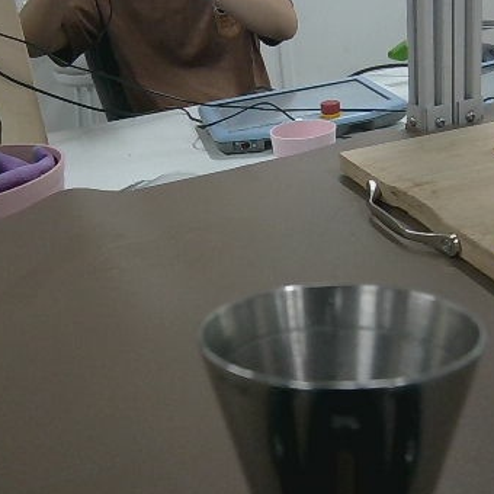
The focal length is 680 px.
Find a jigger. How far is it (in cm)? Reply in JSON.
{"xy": [334, 395], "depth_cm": 13.7}
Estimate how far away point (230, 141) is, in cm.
96.0
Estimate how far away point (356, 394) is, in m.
0.14
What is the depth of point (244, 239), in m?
0.46
